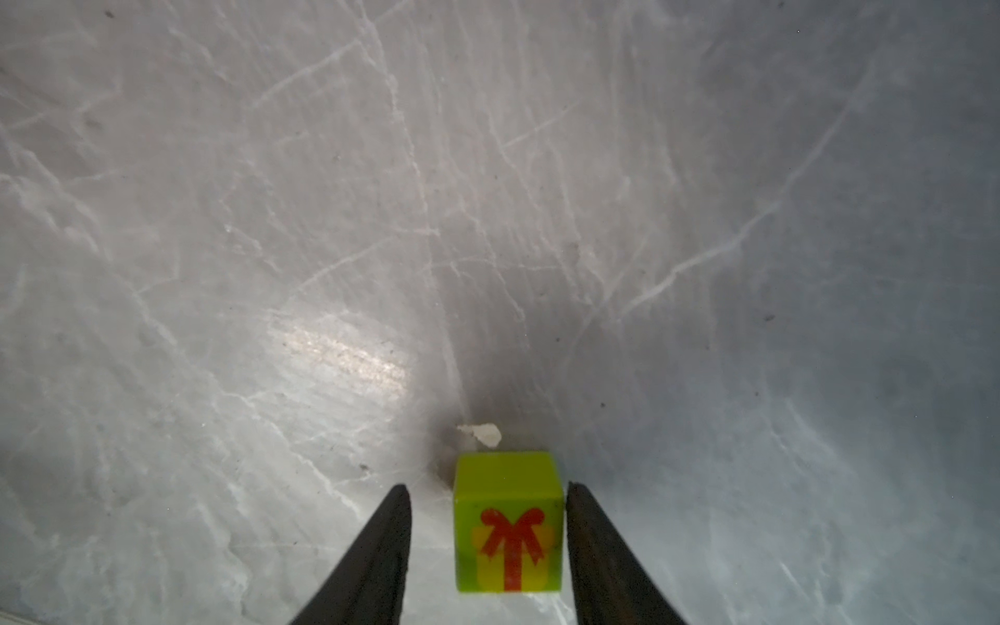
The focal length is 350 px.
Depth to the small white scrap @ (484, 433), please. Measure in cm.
10.8 centimetres.
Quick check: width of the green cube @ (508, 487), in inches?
1.1 inches.
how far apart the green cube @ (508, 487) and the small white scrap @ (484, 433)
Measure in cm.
1.8 centimetres.
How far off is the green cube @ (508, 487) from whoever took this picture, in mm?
93 millimetres.
